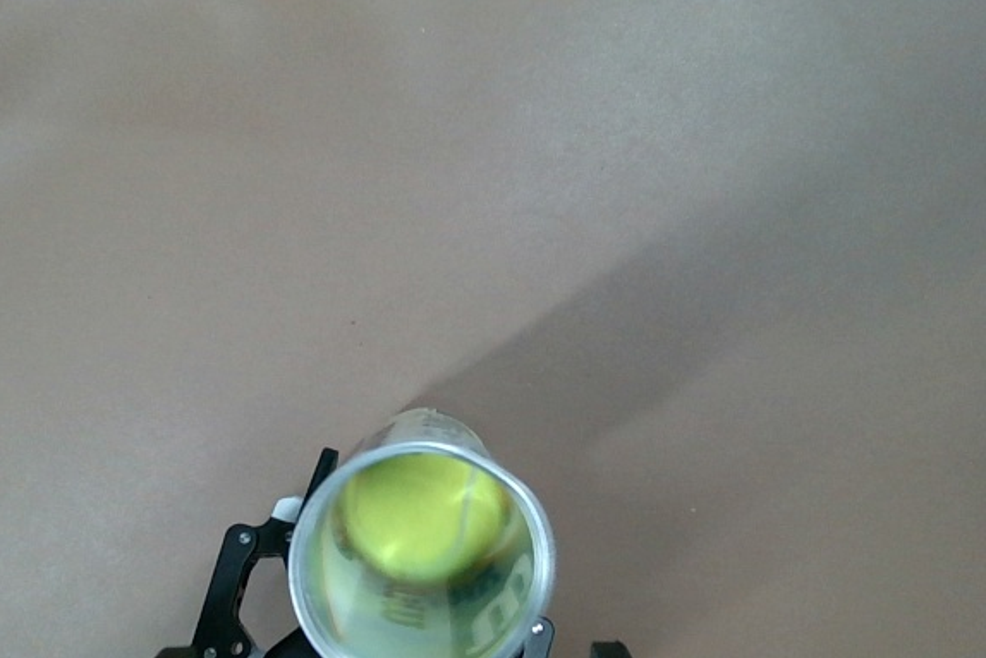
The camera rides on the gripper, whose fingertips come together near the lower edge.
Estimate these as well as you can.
what's the in-plane offset to the tennis ball from the tool tip's line
right 1 centimeter, then up 2 centimeters
Forward gap along the tool axis between gripper tips and the tennis ball?
6 centimeters
how far till the fingertips are even with the plastic cup
6 centimeters
